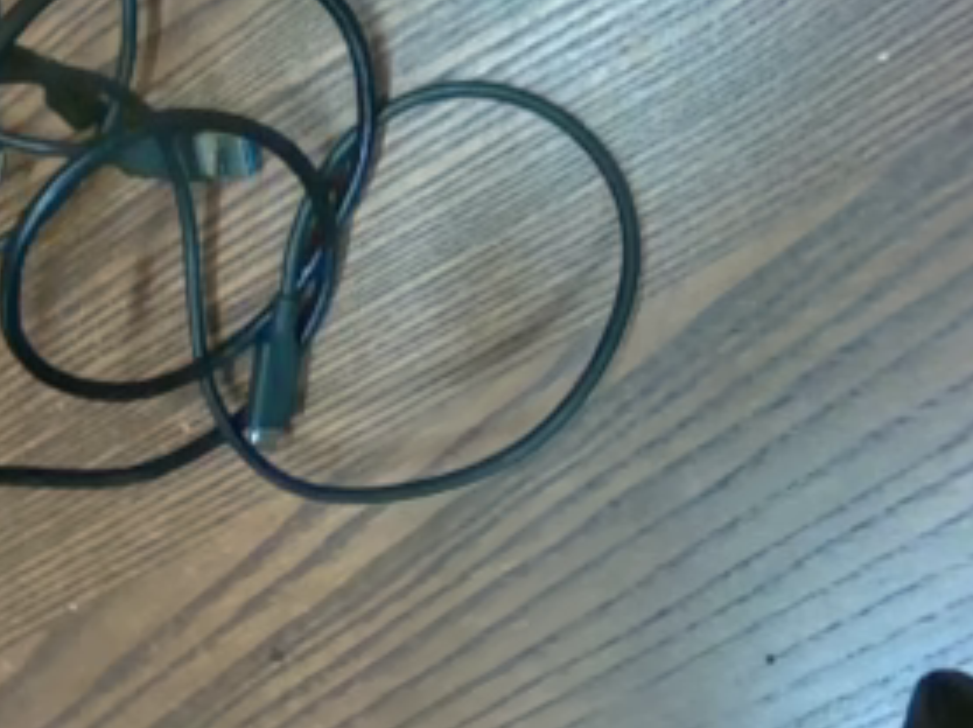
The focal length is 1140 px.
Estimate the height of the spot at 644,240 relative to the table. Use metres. approx. 0.00 meters
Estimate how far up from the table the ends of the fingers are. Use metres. approx. 0.20 meters
